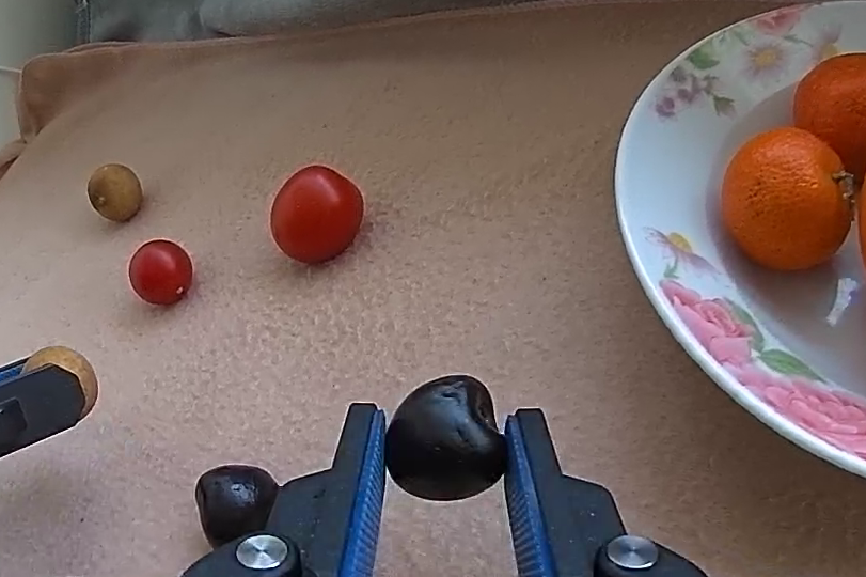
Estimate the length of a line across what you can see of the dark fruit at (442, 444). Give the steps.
True span ≈ 2.2 cm
Edges: (423, 384), (460, 498)
Apparent span = √((460 − 423)² + (498 − 384)²) = 120 px
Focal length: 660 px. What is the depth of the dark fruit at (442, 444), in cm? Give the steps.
Depth = focal length × true span / apparent span = 660 × 2.2 / 120 = 12.1 cm
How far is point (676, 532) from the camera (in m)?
0.129
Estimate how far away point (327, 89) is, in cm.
30.4
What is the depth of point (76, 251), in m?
0.291
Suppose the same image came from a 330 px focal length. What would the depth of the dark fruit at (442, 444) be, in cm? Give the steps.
Depth = focal length × true span / apparent span = 330 × 2.2 / 120 = 6.1 cm
